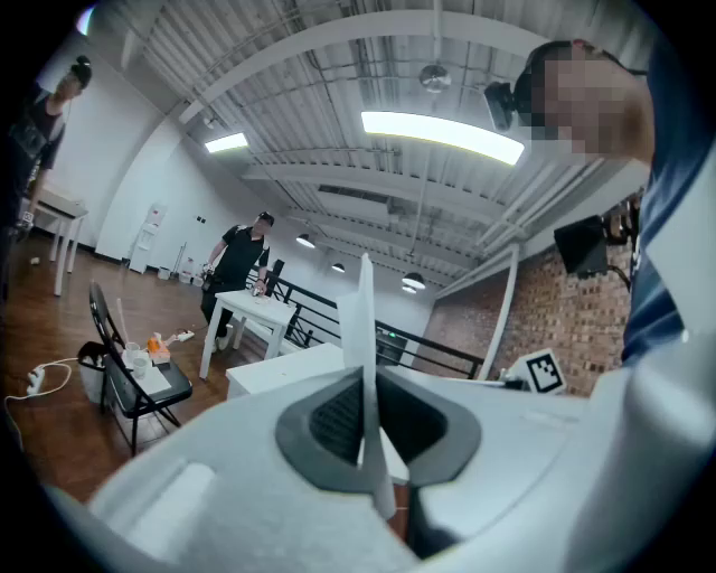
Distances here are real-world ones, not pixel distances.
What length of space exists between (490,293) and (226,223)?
5513 mm

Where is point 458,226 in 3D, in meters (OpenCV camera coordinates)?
(1.558, -0.965, 2.546)

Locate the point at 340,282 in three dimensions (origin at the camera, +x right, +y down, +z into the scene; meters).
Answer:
(-0.815, -0.040, 5.468)

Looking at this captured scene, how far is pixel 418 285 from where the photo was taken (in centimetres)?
343.7

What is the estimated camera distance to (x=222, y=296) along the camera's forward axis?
1.04m

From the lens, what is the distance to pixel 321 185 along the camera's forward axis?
2838mm

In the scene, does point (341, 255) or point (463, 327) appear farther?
point (341, 255)

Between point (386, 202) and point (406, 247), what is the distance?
146.3 centimetres

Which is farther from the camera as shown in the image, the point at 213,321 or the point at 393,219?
the point at 393,219

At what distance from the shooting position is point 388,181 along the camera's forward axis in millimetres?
2105

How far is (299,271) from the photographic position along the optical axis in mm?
5878

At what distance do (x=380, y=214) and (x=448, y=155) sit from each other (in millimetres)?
1418

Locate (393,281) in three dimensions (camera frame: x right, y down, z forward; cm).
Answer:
(92.8, -7.8, 556.2)

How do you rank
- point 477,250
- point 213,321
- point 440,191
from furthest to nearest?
1. point 477,250
2. point 440,191
3. point 213,321

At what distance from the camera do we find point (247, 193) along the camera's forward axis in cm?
328.4

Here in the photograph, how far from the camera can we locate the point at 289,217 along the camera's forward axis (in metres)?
4.62

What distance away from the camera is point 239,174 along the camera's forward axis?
288.9 centimetres

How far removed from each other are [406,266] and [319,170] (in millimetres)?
3551

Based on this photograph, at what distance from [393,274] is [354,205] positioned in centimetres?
320.7

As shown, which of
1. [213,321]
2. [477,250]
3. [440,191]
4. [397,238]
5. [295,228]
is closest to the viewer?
[213,321]

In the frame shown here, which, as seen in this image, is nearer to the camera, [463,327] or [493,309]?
[493,309]

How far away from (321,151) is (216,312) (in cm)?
256.4

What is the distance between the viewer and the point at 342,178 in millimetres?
2285
